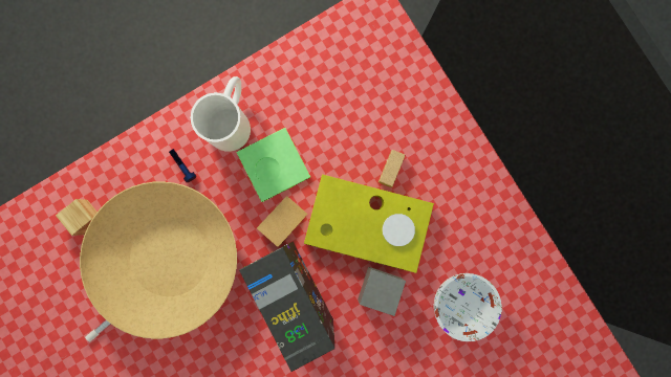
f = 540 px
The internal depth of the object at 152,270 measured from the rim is 0.054 m.
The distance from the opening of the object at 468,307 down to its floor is 0.038 m.
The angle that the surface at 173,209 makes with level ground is 35 deg.
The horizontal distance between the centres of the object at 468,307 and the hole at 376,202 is 0.200 m.
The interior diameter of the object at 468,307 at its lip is 0.089 m.
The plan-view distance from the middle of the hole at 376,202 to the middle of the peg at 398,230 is 0.051 m.
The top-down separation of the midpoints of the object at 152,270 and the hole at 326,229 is 0.241 m.
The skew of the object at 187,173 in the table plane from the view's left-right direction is 55 deg.
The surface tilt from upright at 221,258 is 51 deg.
